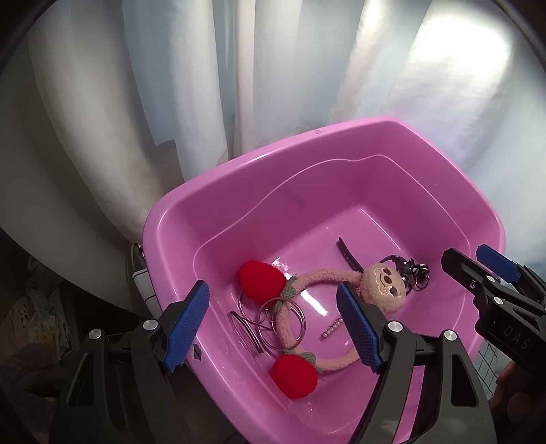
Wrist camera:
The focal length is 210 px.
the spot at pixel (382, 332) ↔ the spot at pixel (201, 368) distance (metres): 0.088
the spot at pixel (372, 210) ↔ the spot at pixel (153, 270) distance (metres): 0.368
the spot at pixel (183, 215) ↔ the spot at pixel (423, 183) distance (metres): 0.321
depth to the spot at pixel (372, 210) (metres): 0.365
